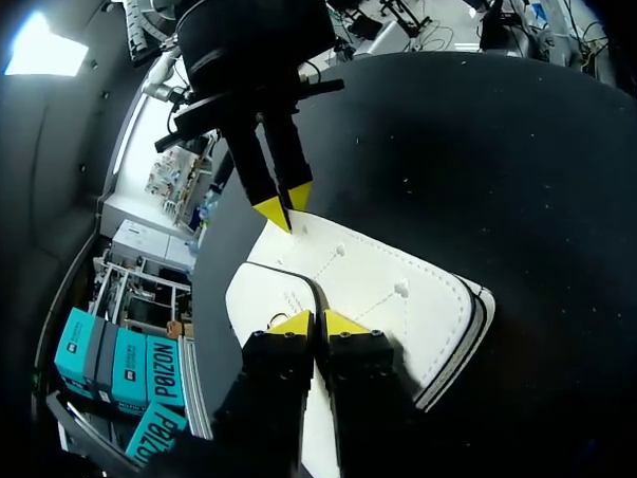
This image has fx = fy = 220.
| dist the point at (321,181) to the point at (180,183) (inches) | 203.5 |
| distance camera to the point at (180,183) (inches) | 165.3 |
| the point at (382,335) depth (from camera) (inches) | 3.2 |
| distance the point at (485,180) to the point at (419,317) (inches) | 3.5 |
